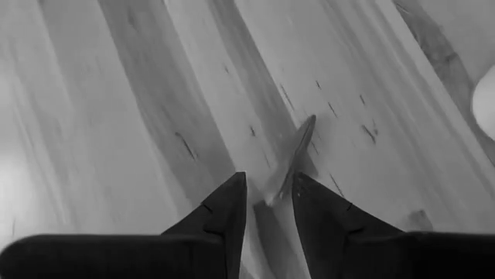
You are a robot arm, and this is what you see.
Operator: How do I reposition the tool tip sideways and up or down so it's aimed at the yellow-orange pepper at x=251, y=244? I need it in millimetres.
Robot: left: 9 millimeters / down: 44 millimeters
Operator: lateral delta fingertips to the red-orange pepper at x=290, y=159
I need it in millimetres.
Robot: right: 13 millimeters
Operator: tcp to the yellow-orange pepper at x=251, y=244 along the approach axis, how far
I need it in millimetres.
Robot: approximately 13 millimeters
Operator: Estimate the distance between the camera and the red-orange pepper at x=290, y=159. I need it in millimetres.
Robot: approximately 142 millimeters
